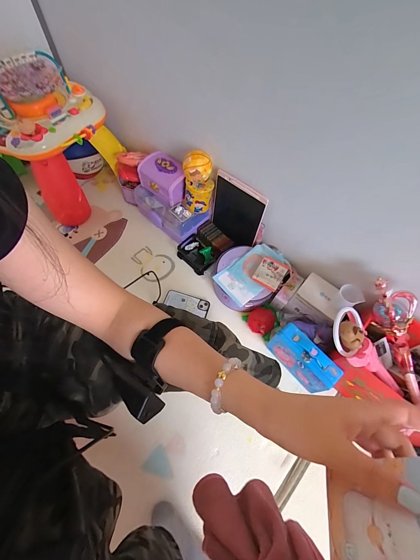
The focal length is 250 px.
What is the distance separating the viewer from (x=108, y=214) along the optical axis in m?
1.043

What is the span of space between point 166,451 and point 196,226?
711mm

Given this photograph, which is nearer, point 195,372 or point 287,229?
point 195,372

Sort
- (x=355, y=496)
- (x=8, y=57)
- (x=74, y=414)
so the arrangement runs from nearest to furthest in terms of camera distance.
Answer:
1. (x=355, y=496)
2. (x=74, y=414)
3. (x=8, y=57)

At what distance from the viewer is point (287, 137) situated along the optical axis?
413 mm

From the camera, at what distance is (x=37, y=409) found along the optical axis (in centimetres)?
37.6

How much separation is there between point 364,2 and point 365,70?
0.123m

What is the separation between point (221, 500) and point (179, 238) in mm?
782

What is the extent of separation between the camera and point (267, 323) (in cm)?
78.6

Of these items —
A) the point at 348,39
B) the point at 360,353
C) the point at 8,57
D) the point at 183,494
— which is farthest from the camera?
the point at 8,57

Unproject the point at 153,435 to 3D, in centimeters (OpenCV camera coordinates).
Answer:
(-15.2, 42.1, 67.3)

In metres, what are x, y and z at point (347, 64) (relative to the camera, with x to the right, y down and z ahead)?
(0.111, -0.175, 0.202)

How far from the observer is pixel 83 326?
0.313m

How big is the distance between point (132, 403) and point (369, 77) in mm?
391

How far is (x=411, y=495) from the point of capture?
15.7 centimetres

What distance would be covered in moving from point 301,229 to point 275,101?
1.260ft

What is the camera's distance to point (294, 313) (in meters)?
0.779

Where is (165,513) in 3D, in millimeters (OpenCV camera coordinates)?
(-101, 536, 573)

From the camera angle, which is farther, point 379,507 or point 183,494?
point 183,494

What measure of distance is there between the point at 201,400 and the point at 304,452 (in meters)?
0.572

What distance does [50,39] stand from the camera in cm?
98.7

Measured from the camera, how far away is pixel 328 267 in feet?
2.341

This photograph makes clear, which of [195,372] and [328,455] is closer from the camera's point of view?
[328,455]
